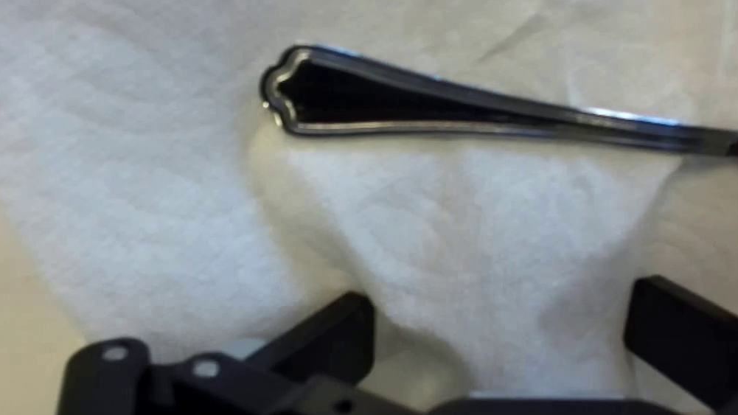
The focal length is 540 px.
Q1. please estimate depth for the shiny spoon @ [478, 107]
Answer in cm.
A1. about 12.9 centimeters

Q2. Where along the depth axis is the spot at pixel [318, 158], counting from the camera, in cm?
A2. about 12.9 centimeters

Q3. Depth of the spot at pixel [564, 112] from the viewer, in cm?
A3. about 13.0 centimeters

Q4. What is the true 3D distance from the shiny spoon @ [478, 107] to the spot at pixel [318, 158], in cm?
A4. about 4.0 centimeters

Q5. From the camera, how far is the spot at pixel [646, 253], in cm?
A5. about 14.0 centimeters

